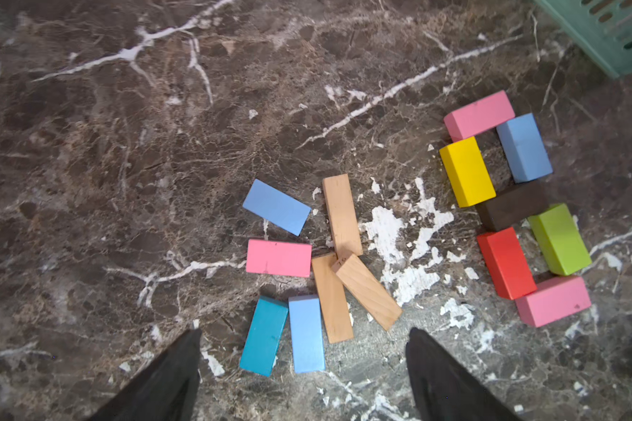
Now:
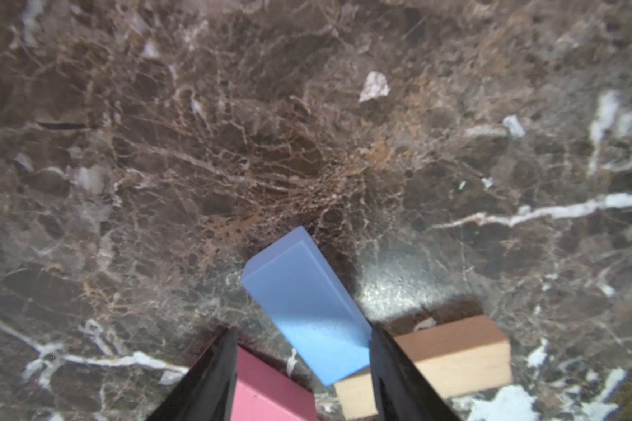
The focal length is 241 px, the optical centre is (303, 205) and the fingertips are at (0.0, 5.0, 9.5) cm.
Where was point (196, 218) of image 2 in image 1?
[206, 182]
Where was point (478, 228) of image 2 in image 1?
[312, 142]
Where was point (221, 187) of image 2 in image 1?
[212, 165]
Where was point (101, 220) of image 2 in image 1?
[169, 198]
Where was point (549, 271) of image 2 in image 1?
[351, 147]
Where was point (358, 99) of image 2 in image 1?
[249, 119]
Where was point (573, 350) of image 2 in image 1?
[389, 177]
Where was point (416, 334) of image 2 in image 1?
[314, 196]
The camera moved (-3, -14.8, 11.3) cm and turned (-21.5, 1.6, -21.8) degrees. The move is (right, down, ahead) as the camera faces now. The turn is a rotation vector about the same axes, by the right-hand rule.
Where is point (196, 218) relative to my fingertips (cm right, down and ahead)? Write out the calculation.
Match in image 1: (206, 182)
Lens distortion: small
With the camera's turn undone = (206, 182) rotated by (21.5, -1.6, 21.8) degrees = (220, 40)
Shift in y = 40 - 218 = -178 px
Pixels from centre = 40 - 205 = -165 px
Depth = (focal length * move down - pixels from centre * move ahead) / shift = (241 * (-14.8) - (-165) * 11.3) / (-178) = (-3566.8 - (-1864.5)) / (-178) = -1702.3 / (-178) = 9.6 cm
Right of the camera = (x - centre x) * depth / focal length = (196 - 303) * 9.6 / 241 = -4.3 cm
Down from the camera = (y - centre y) * depth / focal length = (218 - 205) * 9.6 / 241 = 0.5 cm
Offset = (right, down, depth) - fingertips = (-4.3, 0.5, 9.6) - (0.0, 5.0, 9.5) = (-4.3, -4.5, 0.1) cm
Between the fingers? no
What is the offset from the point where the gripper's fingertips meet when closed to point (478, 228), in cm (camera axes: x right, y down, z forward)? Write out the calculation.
Match in image 1: (312, 142)
Lens distortion: small
With the camera's turn undone = (312, 142) rotated by (21.5, -1.6, 21.8) degrees = (353, 41)
Shift in y = 41 - 228 = -187 px
Pixels from centre = 41 - 205 = -164 px
Depth = (focal length * move down - pixels from centre * move ahead) / shift = (241 * (-14.8) - (-164) * 11.3) / (-187) = (-3566.8 - (-1853.2)) / (-187) = -1713.6 / (-187) = 9.2 cm
Right of the camera = (x - centre x) * depth / focal length = (478 - 303) * 9.2 / 241 = 6.7 cm
Down from the camera = (y - centre y) * depth / focal length = (228 - 205) * 9.2 / 241 = 0.9 cm
Offset = (right, down, depth) - fingertips = (6.7, 0.9, 9.2) - (0.0, 5.0, 9.5) = (6.7, -4.1, -0.3) cm
Between the fingers? no
